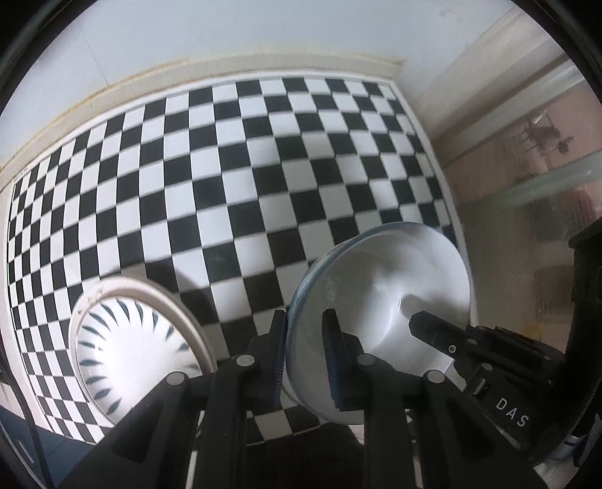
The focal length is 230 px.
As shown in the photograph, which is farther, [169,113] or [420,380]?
[169,113]

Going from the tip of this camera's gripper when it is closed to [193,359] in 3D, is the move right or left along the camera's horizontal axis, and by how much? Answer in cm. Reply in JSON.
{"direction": "left", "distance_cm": 12.2}

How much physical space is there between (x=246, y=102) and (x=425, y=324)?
0.381m

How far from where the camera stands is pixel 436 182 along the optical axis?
14.45 inches

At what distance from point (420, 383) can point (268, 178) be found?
0.290 meters

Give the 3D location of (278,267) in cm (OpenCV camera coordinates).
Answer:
(-2.9, 1.6, 28.7)

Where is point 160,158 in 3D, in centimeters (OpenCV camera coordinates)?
(-20.5, -13.8, 26.8)

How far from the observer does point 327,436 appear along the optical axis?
0.262m

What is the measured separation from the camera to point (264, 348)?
0.087 meters

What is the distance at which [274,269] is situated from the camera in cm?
28.5

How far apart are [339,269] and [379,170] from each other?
0.829 ft

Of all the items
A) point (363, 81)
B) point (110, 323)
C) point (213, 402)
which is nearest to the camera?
point (213, 402)

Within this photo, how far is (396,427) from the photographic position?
45 mm

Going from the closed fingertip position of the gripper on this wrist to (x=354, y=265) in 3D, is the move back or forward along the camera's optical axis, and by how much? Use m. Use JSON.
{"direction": "forward", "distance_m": 0.027}

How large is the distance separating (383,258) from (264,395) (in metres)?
0.123

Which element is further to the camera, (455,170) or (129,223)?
(455,170)

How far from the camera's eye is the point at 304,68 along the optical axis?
315mm

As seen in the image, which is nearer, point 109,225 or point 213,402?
point 213,402

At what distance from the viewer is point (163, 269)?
25.4 cm

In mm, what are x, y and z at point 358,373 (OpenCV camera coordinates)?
(20, 42, 71)

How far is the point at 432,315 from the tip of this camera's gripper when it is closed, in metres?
0.100

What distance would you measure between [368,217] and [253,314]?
208mm

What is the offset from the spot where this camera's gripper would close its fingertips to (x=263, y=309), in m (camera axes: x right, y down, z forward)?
(-0.047, 0.034, 0.146)

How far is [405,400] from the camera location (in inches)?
2.38

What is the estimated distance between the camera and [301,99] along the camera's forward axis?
32.7 cm

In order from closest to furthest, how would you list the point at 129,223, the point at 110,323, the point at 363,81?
the point at 110,323
the point at 129,223
the point at 363,81

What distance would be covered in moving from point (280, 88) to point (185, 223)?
0.910 ft
